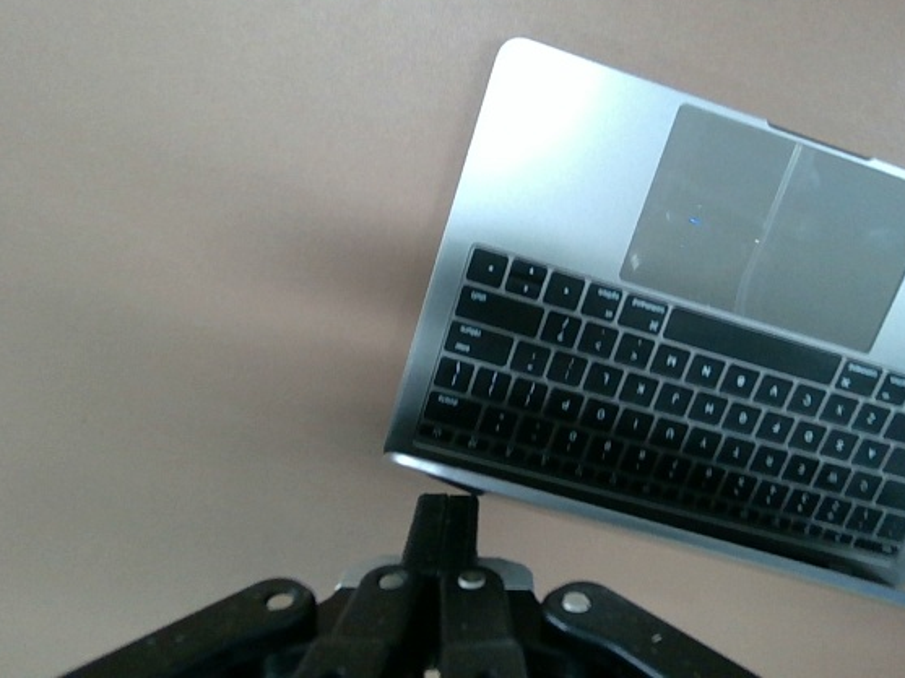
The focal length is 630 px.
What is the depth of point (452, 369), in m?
0.31
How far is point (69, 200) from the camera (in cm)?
28.5
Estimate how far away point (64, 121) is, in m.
0.28
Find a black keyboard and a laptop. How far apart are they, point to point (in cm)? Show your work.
Black keyboard: at (619, 394), depth ≈ 31.2 cm
Laptop: at (710, 327), depth ≈ 30.5 cm
Difference across the image ≈ 5.4 cm
Depth difference = 31.2 − 30.5 = 0.7 cm
Straight-line distance = √(difference across the image² + depth difference²) = √(5.4² + 0.7²) = 5.4 cm
